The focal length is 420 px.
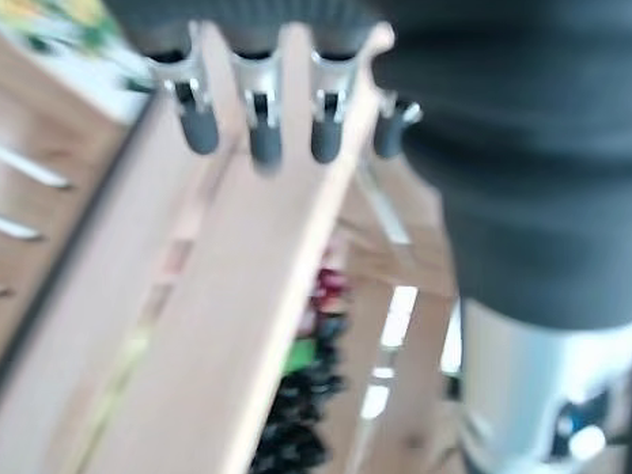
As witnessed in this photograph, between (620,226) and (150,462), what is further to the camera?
(150,462)

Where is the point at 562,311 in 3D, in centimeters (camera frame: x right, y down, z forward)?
(4.2, 1.3, 7.2)

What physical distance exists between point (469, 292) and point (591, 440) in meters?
0.061

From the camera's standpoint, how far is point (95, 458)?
5.84 inches

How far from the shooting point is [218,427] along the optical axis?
0.129m

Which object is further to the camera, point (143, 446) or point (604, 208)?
point (143, 446)

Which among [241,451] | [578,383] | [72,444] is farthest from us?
[72,444]

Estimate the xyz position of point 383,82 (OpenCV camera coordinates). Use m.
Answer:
(0.010, -0.023, 0.065)

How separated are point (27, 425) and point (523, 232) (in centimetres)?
22.8

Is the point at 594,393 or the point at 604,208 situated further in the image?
the point at 594,393

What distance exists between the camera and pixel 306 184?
153mm

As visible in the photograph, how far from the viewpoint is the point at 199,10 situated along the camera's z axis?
0.076 meters

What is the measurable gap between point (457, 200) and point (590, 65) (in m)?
0.025

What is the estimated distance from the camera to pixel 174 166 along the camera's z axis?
0.781ft

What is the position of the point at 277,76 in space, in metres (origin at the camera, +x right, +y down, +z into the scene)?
(-0.011, -0.044, 0.123)

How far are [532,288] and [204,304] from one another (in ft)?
0.376

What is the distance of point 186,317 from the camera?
0.512ft

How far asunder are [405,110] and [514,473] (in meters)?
0.108

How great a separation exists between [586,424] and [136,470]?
5.36 inches

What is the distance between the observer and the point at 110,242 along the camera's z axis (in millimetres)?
221

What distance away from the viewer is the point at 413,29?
0.187ft

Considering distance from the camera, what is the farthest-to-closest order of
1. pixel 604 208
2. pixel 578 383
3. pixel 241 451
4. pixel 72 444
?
pixel 72 444 → pixel 241 451 → pixel 578 383 → pixel 604 208

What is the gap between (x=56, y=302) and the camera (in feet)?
0.685
